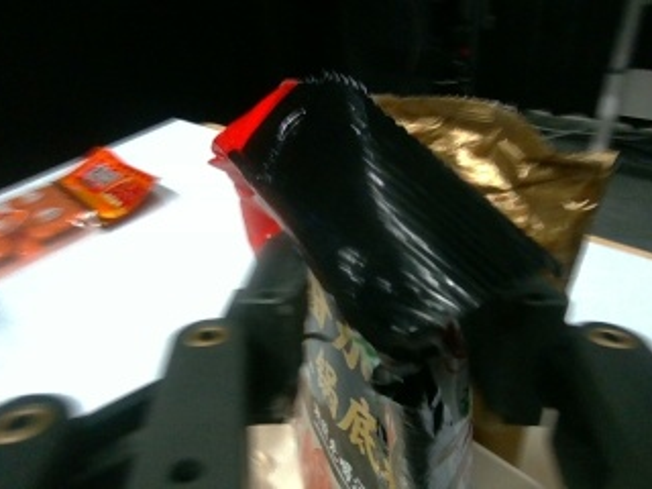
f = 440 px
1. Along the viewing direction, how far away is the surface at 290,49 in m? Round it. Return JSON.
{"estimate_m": 1.58}
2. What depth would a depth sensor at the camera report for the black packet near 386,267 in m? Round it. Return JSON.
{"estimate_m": 0.07}
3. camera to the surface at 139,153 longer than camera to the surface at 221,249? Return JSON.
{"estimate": true}
